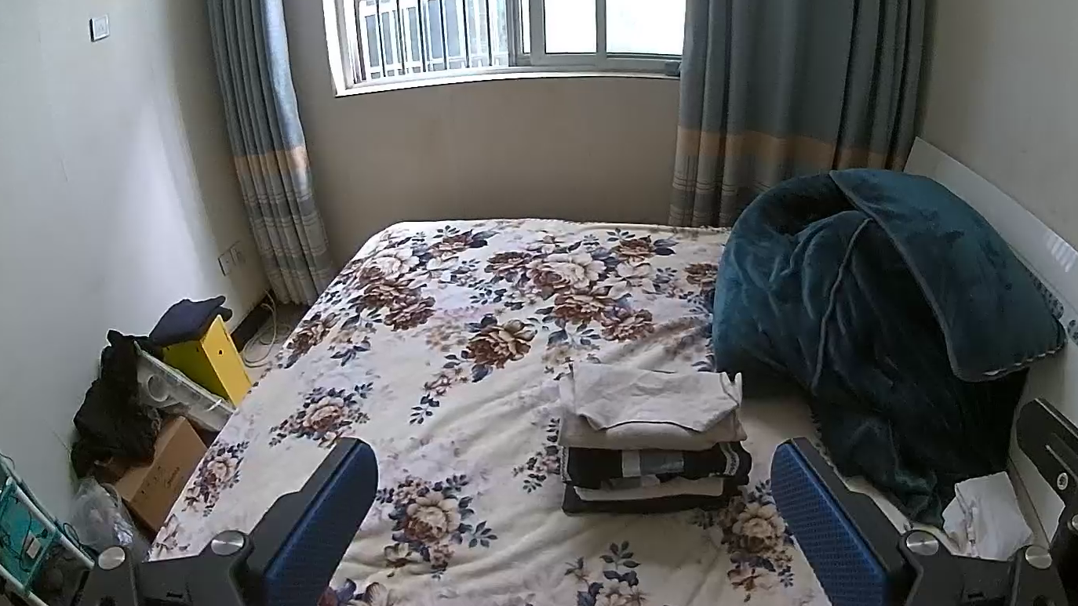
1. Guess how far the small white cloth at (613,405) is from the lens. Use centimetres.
84.3 centimetres.
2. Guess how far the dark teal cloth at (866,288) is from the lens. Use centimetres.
95.7 centimetres.
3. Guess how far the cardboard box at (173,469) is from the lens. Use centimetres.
113.0 centimetres.
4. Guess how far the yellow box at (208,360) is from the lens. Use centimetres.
145.3 centimetres.
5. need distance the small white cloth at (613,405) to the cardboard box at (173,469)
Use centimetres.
147.0 centimetres.
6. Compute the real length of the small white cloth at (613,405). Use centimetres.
31.6 centimetres.
